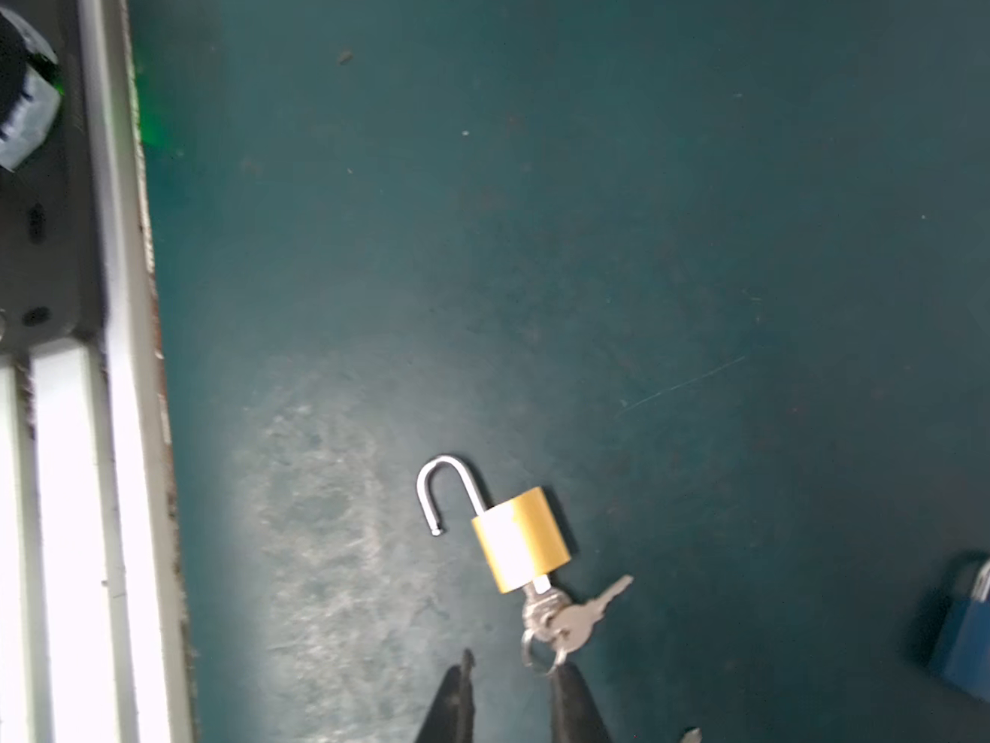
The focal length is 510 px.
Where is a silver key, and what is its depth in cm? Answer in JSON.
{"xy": [573, 622], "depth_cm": 16.6}
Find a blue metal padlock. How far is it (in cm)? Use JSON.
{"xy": [989, 653], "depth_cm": 14.8}
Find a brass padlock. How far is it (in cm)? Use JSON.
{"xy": [518, 531], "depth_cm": 16.3}
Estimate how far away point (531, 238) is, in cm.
18.8
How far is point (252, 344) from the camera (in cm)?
18.9
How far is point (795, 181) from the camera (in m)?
0.185
